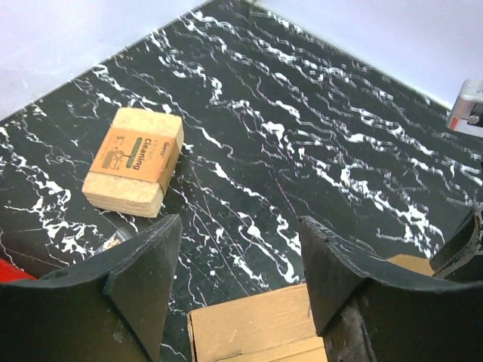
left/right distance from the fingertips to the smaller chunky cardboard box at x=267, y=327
Roughly 25 mm to the right.

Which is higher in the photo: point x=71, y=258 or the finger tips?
In the photo, the finger tips appear higher than point x=71, y=258.

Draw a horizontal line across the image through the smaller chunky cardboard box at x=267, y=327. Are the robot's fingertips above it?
Yes.

